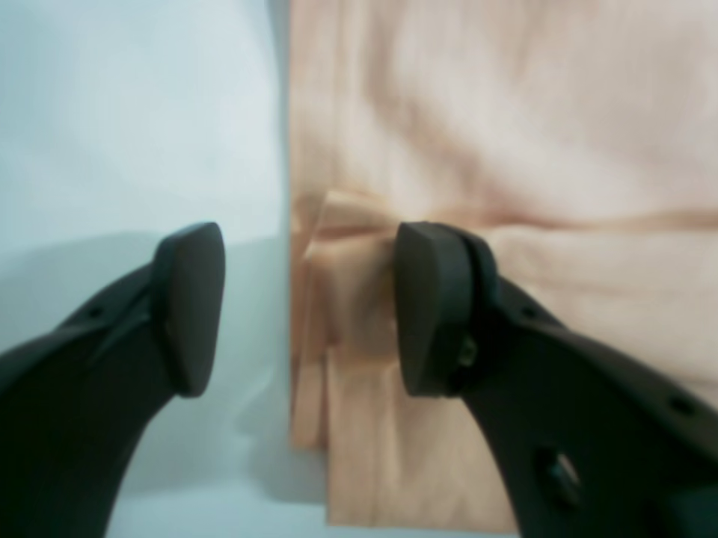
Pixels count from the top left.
range to point (x=165, y=52): 12.3 centimetres
nearest to cam (point (x=455, y=317)|point (x=327, y=232)): point (x=455, y=317)
point (x=262, y=358) depth from viewpoint: 13.7 centimetres
distance from camera to point (x=265, y=367): 13.7 centimetres
camera depth of point (x=575, y=265): 13.4 centimetres
range to point (x=354, y=63): 12.3 centimetres
